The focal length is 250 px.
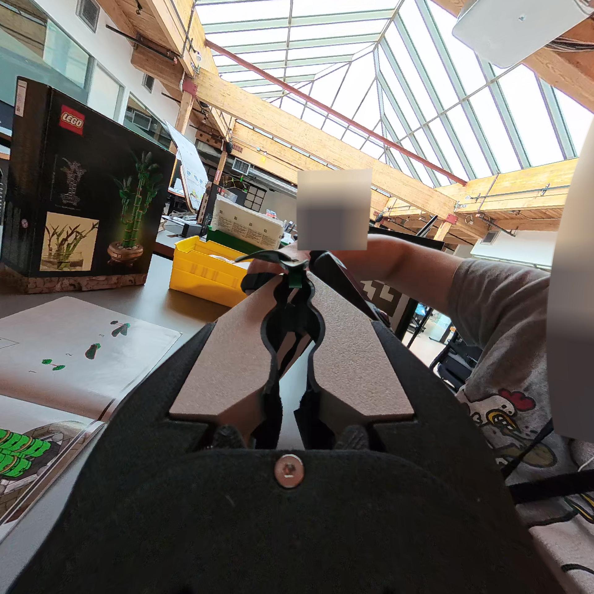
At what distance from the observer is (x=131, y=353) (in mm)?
319

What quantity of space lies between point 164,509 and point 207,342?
47mm

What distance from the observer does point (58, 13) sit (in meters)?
3.740

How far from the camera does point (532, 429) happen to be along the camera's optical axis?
28.7cm

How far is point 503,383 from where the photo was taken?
1.090 ft

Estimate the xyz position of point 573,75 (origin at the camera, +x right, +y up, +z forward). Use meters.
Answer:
(2.209, 1.767, 1.990)

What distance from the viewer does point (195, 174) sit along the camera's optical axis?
137.8 centimetres

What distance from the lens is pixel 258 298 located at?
10.9 cm

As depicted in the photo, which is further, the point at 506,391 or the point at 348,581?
the point at 506,391

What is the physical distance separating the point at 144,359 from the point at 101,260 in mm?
217

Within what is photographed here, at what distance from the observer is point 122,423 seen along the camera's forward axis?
0.205 feet

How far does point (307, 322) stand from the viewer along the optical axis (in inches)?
4.23

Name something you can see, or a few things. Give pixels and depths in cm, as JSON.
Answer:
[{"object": "yellow bin", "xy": [208, 276], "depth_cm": 55.5}, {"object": "black set box", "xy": [83, 205], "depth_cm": 36.2}]

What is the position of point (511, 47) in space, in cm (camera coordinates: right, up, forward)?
(144.5, 168.3, 168.1)

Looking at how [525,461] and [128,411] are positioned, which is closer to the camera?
[128,411]

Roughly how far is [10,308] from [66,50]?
6519mm

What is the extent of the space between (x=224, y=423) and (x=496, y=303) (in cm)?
43.1

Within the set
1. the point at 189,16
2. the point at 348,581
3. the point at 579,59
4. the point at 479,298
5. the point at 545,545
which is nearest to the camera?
the point at 348,581
